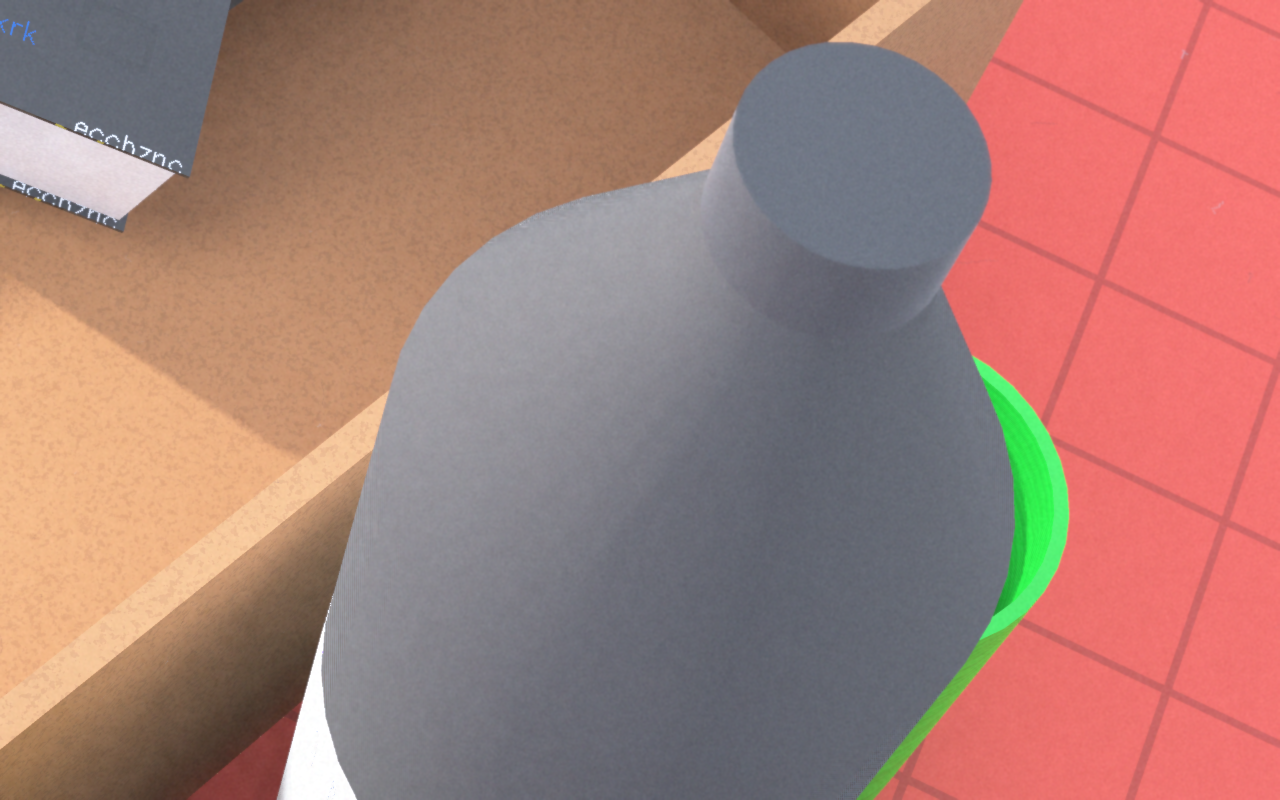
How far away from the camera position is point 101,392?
62.1 centimetres

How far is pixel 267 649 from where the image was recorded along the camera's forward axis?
1.787 feet

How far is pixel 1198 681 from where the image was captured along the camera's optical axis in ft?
2.126

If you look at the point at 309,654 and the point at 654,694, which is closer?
the point at 654,694

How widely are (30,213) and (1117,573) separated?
10.44 inches

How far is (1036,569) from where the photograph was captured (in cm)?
53.4

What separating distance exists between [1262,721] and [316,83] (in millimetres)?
268

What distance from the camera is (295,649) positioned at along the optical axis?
56.2cm

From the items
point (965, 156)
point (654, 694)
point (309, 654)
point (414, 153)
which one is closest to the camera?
point (965, 156)

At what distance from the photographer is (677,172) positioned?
538mm

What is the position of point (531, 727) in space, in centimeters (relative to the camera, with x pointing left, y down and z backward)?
(1.4, 4.3, -36.3)

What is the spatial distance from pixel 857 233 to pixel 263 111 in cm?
37.8

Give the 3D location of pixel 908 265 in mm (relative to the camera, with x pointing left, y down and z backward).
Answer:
(-29, -15, -307)

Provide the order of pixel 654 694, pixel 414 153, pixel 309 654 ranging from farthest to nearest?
pixel 414 153
pixel 309 654
pixel 654 694

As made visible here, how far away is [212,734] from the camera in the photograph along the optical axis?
561 mm

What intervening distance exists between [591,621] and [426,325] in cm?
5.2

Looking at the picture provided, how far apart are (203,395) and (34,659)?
0.073 metres

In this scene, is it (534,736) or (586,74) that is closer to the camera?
(534,736)

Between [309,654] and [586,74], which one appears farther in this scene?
[586,74]

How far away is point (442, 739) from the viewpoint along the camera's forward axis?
385 mm

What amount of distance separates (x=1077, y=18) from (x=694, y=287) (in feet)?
1.409

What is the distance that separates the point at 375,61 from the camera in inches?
26.66

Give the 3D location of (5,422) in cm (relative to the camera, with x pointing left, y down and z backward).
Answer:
(13.9, 0.5, -61.3)
